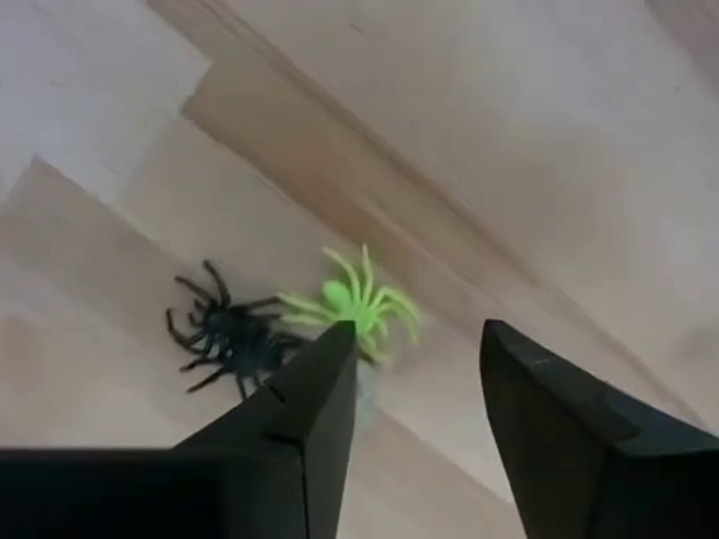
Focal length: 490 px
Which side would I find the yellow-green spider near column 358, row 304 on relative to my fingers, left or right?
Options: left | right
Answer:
left
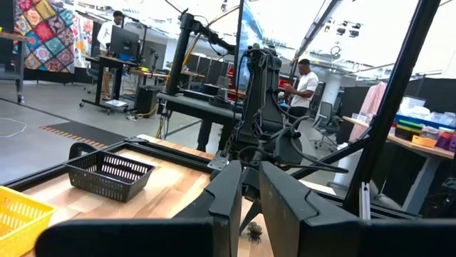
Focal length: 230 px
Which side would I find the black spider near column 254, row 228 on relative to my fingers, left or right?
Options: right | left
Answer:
right
